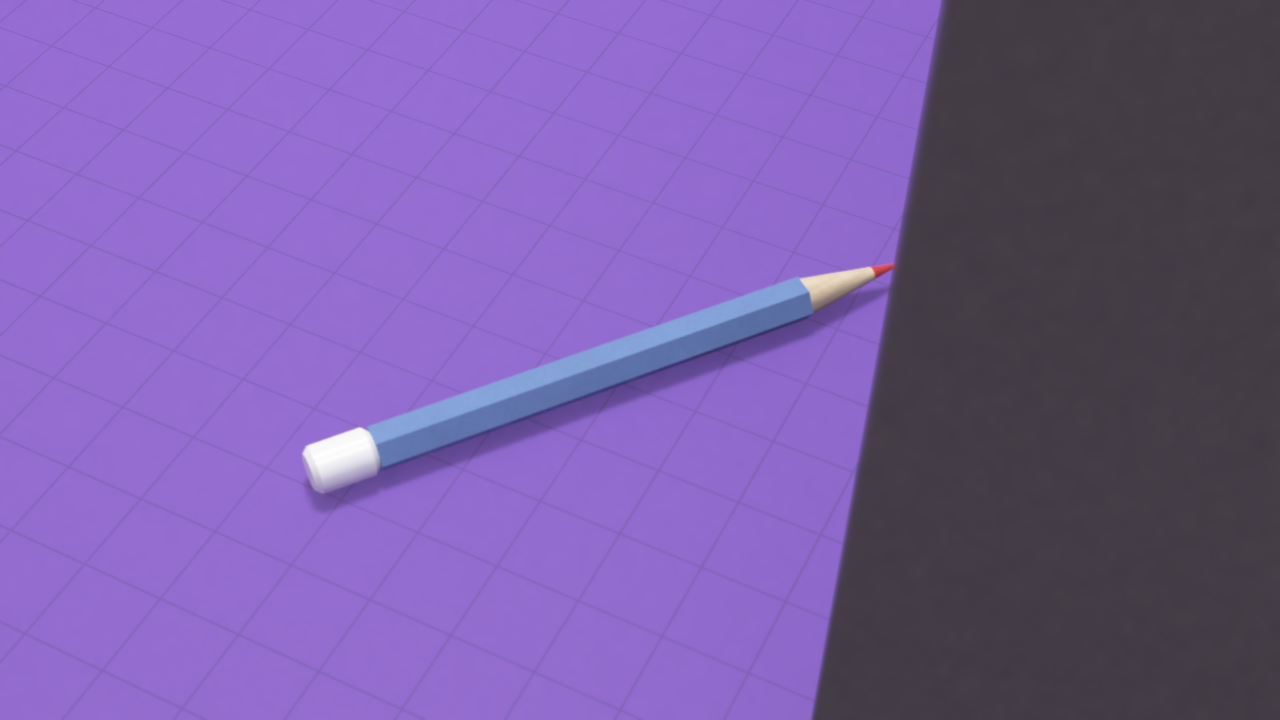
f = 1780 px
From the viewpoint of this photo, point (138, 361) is 31 cm away.
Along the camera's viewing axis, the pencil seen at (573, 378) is 30 cm out.
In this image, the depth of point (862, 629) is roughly 20 cm.
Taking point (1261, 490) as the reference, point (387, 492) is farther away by 14 cm.
